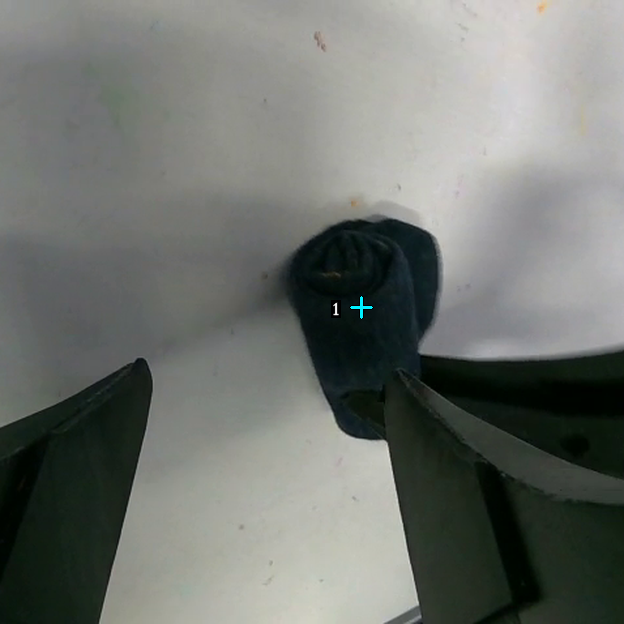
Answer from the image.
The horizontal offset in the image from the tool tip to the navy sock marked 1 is 1.2 inches to the right.
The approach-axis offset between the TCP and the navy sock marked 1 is 1.2 inches.
